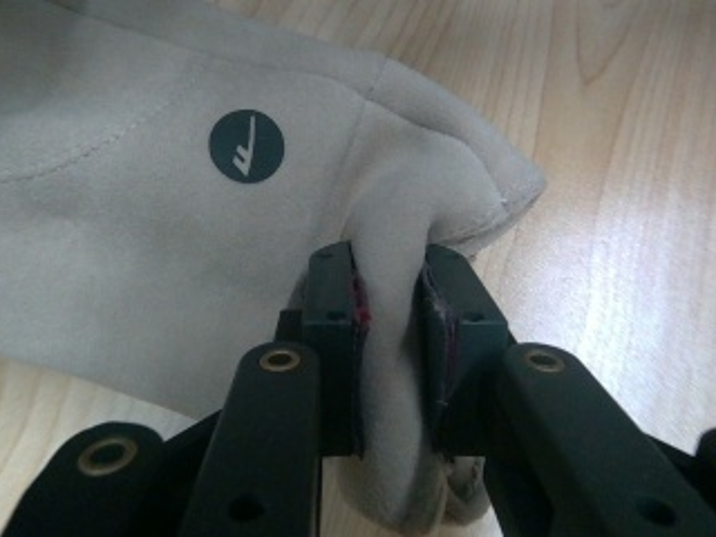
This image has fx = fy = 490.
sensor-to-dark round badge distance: 5.1 inches.
